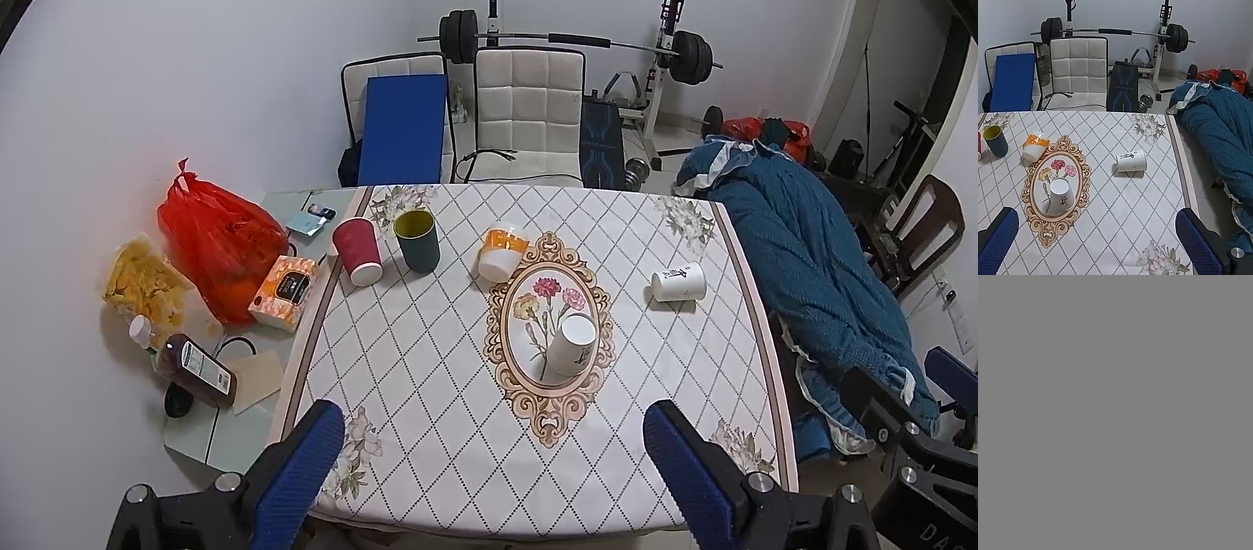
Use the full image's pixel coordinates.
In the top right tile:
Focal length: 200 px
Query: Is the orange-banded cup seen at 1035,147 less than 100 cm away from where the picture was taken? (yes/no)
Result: yes
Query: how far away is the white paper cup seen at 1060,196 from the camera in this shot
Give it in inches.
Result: 21.2 in.
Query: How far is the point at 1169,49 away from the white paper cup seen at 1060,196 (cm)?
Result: It comes to 192.1 cm.
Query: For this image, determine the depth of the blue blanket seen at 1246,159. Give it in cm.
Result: I'd say 120.4 cm.
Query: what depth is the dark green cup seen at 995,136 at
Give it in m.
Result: 0.630 m or so.
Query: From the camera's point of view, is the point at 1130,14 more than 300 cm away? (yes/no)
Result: no
